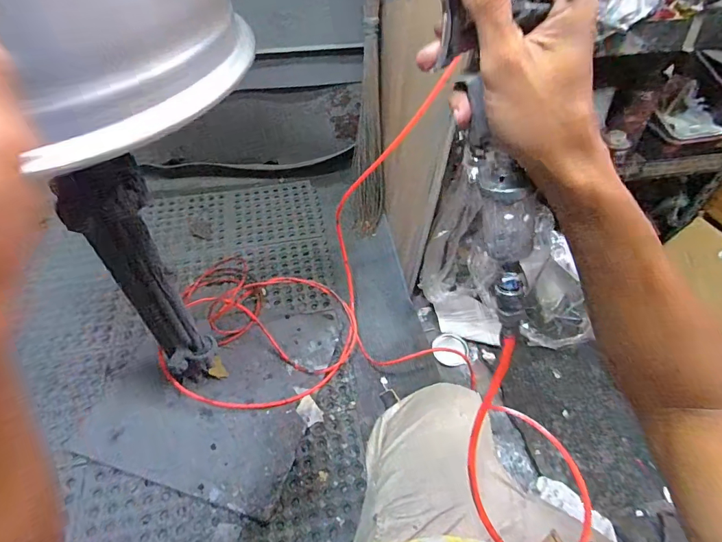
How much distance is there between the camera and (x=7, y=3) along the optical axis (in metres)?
0.301

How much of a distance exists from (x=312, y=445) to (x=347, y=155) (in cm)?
92.9

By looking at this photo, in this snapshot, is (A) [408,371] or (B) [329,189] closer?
(A) [408,371]

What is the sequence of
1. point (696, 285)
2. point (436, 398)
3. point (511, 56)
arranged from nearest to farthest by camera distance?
point (511, 56) < point (436, 398) < point (696, 285)

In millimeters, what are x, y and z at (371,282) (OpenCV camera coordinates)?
(30, 33, 1186)

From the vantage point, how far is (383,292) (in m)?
1.163

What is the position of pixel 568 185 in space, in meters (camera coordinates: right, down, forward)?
(0.125, -0.051, 0.246)

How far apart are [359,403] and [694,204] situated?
1.014 metres

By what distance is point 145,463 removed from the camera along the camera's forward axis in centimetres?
88.4

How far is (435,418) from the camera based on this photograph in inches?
24.35

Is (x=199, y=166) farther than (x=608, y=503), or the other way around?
(x=199, y=166)

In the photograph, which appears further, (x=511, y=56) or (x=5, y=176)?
(x=511, y=56)

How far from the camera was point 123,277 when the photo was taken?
0.713 m

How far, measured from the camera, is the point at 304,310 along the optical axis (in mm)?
1151

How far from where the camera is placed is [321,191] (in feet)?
4.716

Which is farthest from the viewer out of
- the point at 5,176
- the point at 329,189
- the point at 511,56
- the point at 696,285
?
the point at 329,189

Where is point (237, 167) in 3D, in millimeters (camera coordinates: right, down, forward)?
(-442, -369, 1460)

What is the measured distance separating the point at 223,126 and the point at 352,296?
787mm

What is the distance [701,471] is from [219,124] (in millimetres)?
1451

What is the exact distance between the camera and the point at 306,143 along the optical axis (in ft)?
4.630

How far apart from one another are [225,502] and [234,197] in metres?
0.962

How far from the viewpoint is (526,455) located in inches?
35.70

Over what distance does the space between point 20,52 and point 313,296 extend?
91.1 cm
